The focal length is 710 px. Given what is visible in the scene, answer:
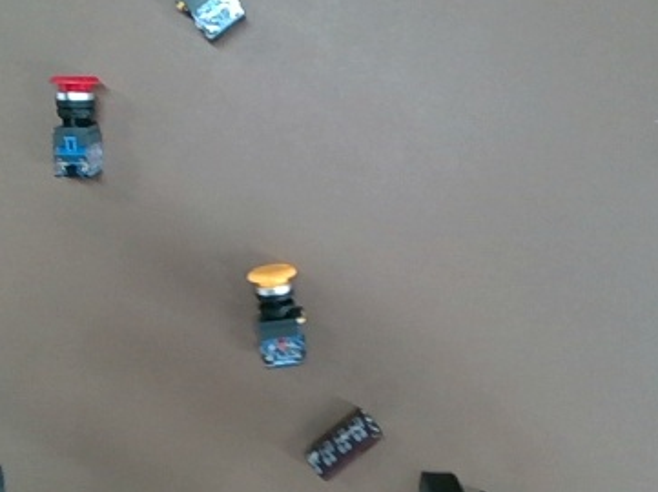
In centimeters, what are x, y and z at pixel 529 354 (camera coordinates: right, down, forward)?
(16.8, 9.1, 61.4)

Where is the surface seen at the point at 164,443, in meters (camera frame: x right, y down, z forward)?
(-0.144, 0.173, 0.609)

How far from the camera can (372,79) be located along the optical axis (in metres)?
0.569

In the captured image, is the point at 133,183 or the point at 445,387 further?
the point at 445,387

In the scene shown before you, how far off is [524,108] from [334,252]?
7.54 inches

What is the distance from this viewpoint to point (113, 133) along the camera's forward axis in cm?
56.3

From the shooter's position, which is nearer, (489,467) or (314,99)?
(314,99)

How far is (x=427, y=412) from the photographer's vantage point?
618 millimetres

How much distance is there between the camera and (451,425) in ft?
2.038

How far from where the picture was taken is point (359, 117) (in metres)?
0.573

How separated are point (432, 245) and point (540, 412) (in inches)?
6.88

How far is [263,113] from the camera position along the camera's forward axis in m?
0.568

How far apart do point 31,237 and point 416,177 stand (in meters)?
0.324

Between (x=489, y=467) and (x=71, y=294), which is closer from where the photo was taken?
(x=71, y=294)

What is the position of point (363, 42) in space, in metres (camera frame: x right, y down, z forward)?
(0.027, -0.162, 0.564)

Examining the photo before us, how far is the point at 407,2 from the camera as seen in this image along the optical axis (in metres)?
0.560

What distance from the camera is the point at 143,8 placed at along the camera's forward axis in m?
0.548

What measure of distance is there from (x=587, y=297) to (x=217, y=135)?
33.6 centimetres

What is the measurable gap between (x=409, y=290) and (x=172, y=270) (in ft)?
0.653

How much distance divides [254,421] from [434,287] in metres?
0.193

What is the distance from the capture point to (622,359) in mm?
620
